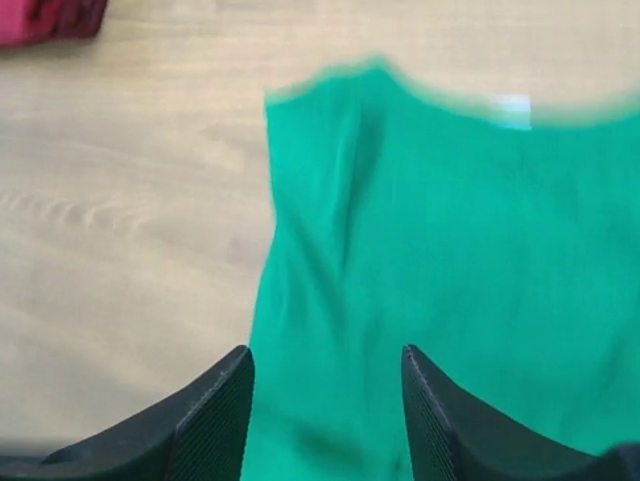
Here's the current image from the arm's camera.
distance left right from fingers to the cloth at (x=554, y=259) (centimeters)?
right by 10.6

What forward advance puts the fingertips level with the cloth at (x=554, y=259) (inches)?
3.4

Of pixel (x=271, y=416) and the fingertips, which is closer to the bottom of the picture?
pixel (x=271, y=416)

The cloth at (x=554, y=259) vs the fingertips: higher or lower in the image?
higher

